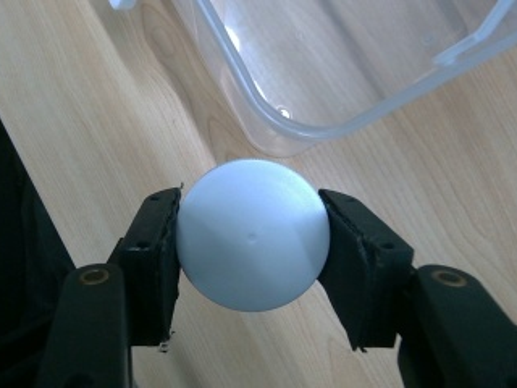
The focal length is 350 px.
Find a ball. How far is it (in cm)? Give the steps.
Pixel: (251, 233)
Endpoints: (253, 159), (253, 311)
Apparent size = 311 - 159 = 152 px
Physical size ~ 3.7 cm
Depth = focal length * physical size / apparent size = 350 * 3.7 / 152 = 8.5 cm
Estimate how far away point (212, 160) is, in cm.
24.8
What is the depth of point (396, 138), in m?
0.25
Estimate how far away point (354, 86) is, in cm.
24.8
